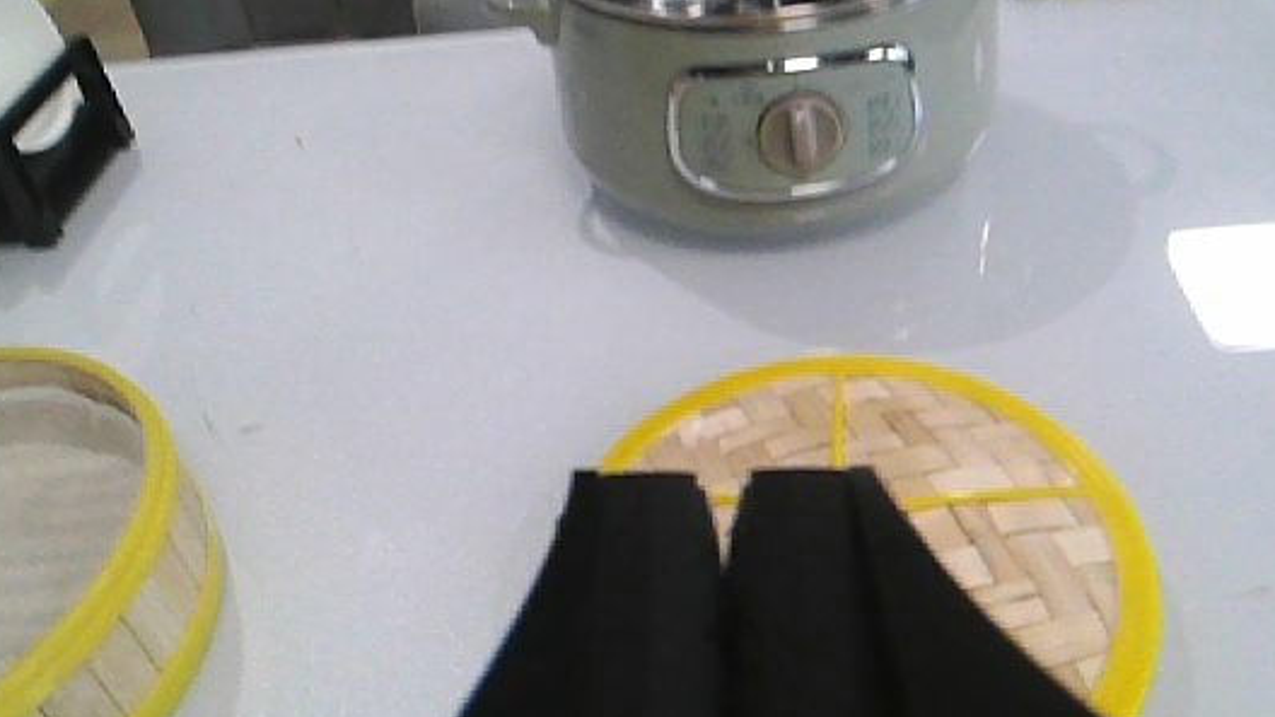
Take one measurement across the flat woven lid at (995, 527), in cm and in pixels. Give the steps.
Physical size: about 20.0 cm
Opposite edges: (697, 389), (1159, 603)
Size in pixels = sqrt((1159 - 697)^2 + (603 - 389)^2) = 509 px
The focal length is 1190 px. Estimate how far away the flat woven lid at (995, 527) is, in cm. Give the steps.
Distance from the camera = focal length * physical size / size in pixels = 1190 * 20.0 / 509 = 46.8 cm
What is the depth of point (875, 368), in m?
0.518
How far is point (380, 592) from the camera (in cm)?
47.1
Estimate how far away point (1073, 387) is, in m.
0.528
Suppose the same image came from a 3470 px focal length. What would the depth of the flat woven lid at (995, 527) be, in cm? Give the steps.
Distance from the camera = focal length * physical size / size in pixels = 3470 * 20.0 / 509 = 136.3 cm
